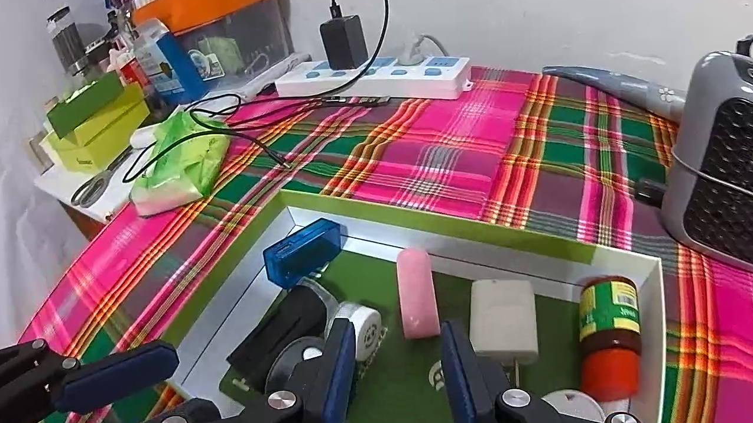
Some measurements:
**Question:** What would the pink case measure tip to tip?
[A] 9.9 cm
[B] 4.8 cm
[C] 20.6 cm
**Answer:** B

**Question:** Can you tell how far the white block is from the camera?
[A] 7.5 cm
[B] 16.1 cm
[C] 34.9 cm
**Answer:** B

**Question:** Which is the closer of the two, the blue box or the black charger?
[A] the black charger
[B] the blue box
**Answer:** B

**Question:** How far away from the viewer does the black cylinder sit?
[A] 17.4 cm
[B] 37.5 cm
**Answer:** A

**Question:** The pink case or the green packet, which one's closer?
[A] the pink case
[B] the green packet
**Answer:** A

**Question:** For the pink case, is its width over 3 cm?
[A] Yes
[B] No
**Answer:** B

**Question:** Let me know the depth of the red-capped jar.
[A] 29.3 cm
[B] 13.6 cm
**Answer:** B

